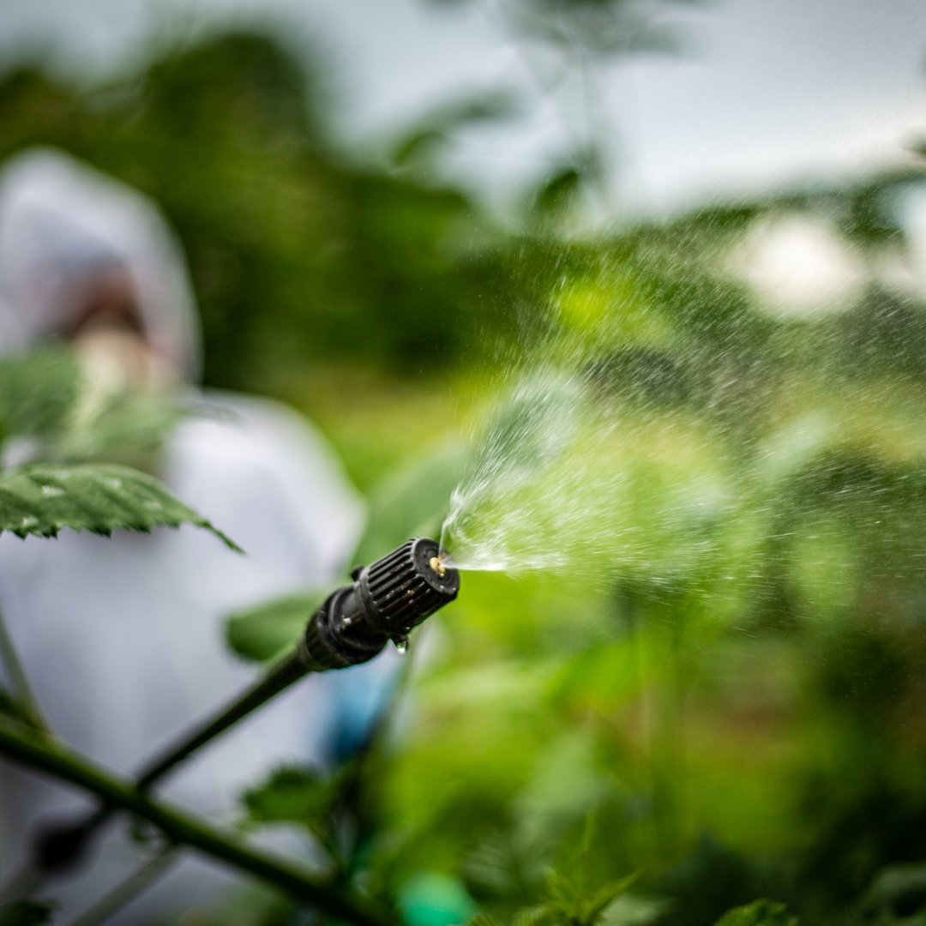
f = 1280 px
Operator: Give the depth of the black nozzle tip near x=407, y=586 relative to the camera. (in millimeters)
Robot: Somewhere near 390 mm.
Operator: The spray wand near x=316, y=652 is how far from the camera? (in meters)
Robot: Roughly 0.408 m from the viewpoint.
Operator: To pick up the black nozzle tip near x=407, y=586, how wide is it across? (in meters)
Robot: Looks like 0.023 m.
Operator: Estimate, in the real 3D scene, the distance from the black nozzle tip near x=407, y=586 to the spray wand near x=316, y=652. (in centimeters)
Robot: approx 4.2 cm
